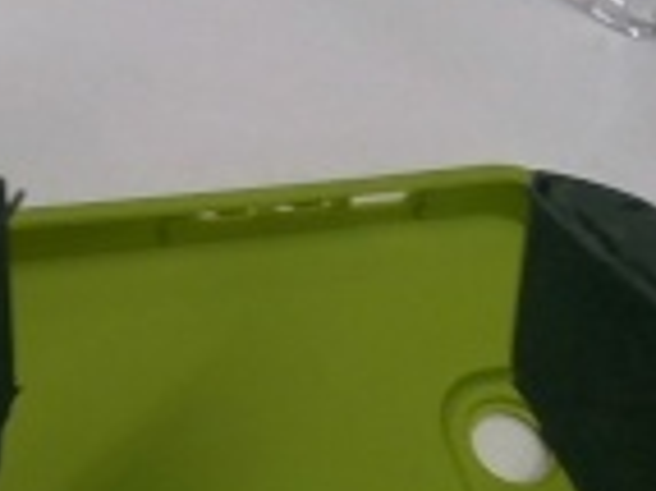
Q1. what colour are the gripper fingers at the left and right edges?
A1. they're a very dark green, almost black.

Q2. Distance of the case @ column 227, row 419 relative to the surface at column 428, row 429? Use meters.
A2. About 0.032 m.

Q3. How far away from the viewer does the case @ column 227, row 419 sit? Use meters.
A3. About 0.154 m.

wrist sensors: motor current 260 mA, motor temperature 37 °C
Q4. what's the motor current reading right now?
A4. the motor current is 260 mA.

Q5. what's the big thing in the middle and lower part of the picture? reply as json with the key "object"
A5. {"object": "phone case"}

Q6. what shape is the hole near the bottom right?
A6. it's a rounded, oval-looking hole.

